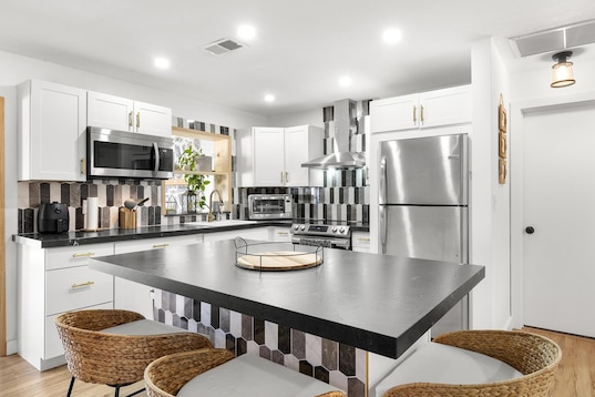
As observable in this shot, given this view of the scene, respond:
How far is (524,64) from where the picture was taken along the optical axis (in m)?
3.43

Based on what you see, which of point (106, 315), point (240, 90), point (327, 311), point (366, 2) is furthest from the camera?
point (240, 90)

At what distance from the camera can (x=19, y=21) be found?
2688 millimetres

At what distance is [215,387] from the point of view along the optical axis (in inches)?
45.7

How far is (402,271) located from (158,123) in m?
3.18

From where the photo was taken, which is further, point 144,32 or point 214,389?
point 144,32

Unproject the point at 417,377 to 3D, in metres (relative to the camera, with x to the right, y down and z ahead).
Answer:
(0.37, 0.55, 1.17)

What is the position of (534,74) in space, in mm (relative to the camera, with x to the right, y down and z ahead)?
(2214, -1153, 3539)

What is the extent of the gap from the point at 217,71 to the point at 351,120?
5.90 feet

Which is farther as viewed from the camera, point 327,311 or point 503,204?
point 503,204

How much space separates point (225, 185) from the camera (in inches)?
204

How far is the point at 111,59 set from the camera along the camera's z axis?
340 cm

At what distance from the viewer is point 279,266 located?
1534mm

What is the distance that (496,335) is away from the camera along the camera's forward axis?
1332 millimetres

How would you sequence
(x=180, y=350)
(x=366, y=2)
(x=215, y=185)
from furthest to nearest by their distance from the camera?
(x=215, y=185) > (x=366, y=2) > (x=180, y=350)

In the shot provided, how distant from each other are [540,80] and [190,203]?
3.94 m

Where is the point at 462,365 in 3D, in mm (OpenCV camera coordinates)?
(542, 548, 1241)

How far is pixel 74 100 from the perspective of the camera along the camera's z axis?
330 cm

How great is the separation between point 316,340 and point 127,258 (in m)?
0.99

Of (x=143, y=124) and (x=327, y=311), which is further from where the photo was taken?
(x=143, y=124)

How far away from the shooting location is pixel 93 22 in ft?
8.86

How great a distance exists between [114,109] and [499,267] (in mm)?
3646

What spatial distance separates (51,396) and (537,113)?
4492 mm
